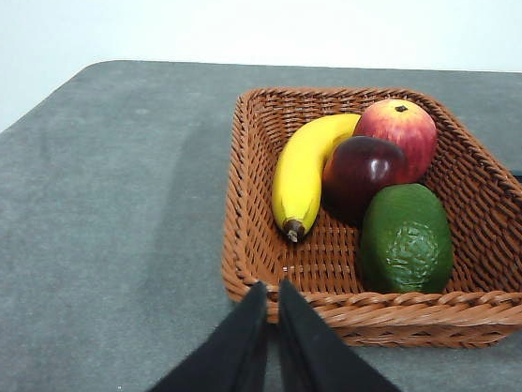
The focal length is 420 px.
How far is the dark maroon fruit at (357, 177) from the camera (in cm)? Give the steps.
Actual span ≈ 7.1 cm
Endpoints: (326, 208), (392, 143)
Apparent span = √((392 - 326)² + (208 - 143)²) = 93 px
Depth = focal length × actual span / apparent span = 420 × 7.1 / 93 = 32.1 cm
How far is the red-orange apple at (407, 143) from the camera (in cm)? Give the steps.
Actual span ≈ 7.0 cm
Endpoints: (374, 103), (427, 167)
Apparent span = √((427 - 374)² + (167 - 103)²) = 83 px
Depth = focal length × actual span / apparent span = 420 × 7.0 / 83 = 35.4 cm
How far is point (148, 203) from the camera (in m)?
0.37
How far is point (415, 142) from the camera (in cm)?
34.1
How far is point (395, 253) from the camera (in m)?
0.24
